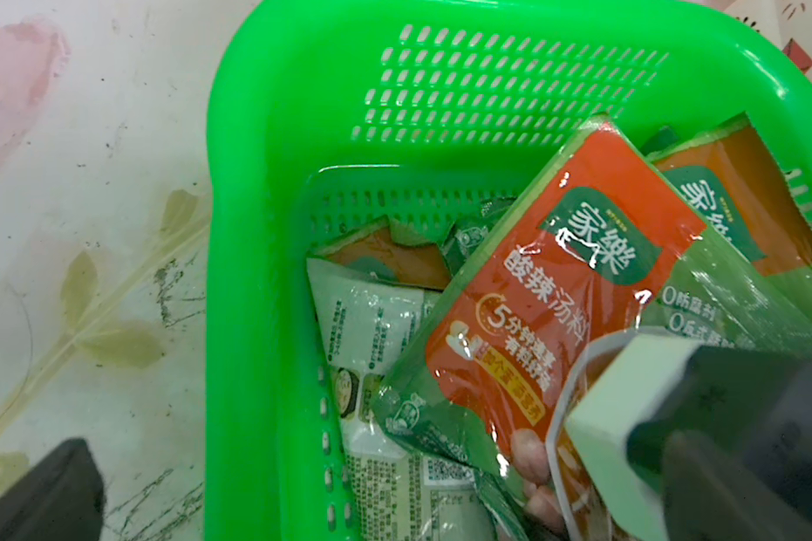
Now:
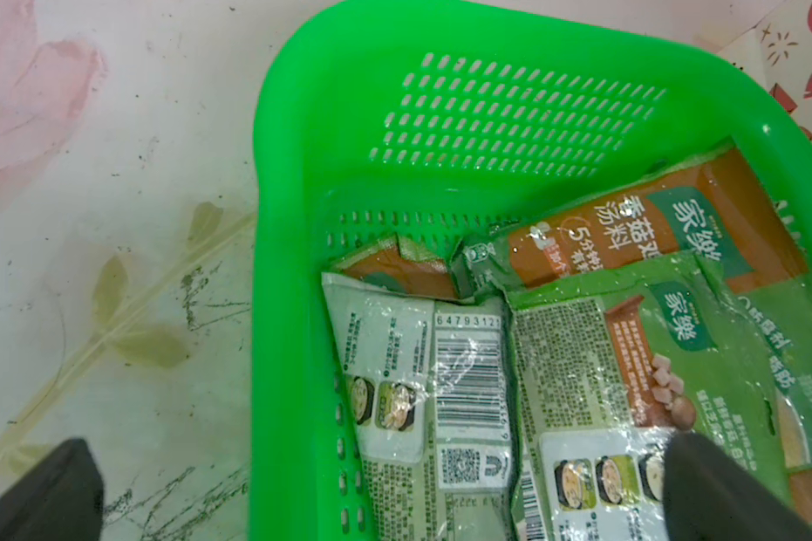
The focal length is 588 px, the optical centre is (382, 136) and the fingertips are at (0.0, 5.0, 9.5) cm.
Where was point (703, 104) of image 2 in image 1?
[711, 68]
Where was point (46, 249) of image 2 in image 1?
[9, 247]
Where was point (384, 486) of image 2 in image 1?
[367, 482]
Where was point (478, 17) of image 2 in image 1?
out of view
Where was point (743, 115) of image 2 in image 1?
[757, 82]
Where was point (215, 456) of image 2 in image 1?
[194, 456]
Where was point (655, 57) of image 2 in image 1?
[659, 20]
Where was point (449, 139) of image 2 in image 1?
[436, 114]
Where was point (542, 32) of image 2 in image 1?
out of view
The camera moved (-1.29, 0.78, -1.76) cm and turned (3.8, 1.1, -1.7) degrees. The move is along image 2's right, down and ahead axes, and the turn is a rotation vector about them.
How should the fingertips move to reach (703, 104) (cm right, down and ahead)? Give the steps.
Same point in image 1: (711, 68)
Lens distortion: small, but non-square pixels can throw off triangulation
Depth by eye ≈ 28.3 cm
Right of the camera = (x - centre x) · depth / focal length = (703 - 382) · 28.3 / 588 = 15.4 cm
Down from the camera = (y - centre y) · depth / focal length = (104 - 136) · 28.3 / 588 = -1.5 cm
From the fingertips = (right, down, depth) - fingertips = (15.4, -1.5, 28.3) - (0.0, 5.0, 9.5) = (15.4, -6.5, 18.8) cm
Between the fingers? no
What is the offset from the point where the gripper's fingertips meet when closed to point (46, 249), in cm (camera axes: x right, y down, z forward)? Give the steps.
Same point in image 1: (9, 247)
Lens distortion: small
Without the rotation = (9, 247) rotated by (-3.8, -1.1, 1.7) degrees = (-16, 278)
Parallax in x = -16 - 46 = -62 px
Pixels from centre = -16 - 382 = -398 px
Depth = (focal length · move right - pixels from centre · move ahead) / parallax = (588 · (-1.29) - (-398) · (-1.76)) / (-62) = (-758.52 - 700.48) / (-62) = -1459 / (-62) = 23.5 cm
Right of the camera ≈ -13.4 cm
Down from the camera ≈ 4.2 cm
From the fingertips = (right, down, depth) - fingertips = (-13.4, 4.2, 23.5) - (0.0, 5.0, 9.5) = (-13.4, -0.8, 14.0) cm
Between the fingers? no
